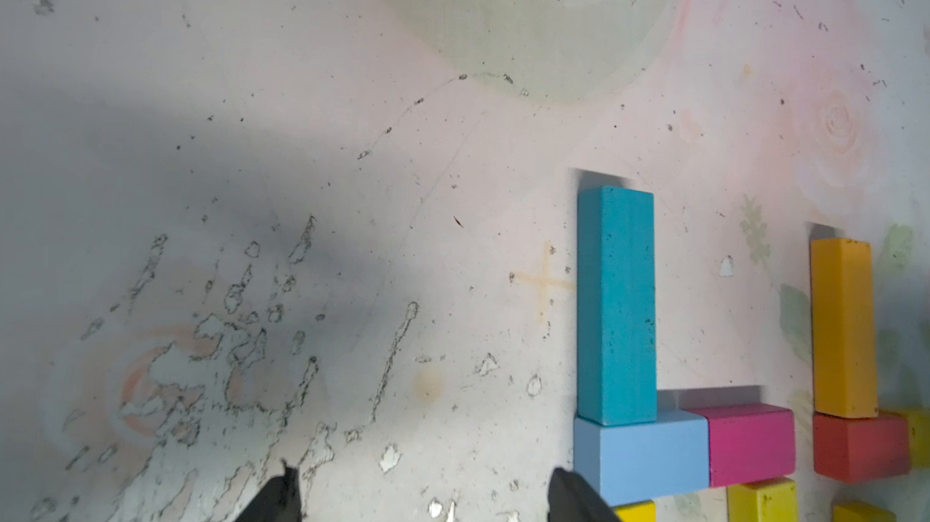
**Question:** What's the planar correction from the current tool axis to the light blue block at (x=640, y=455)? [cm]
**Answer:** Right by 8.4 cm; down by 5.6 cm

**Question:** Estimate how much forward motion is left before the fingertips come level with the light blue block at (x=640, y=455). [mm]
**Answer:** 46 mm

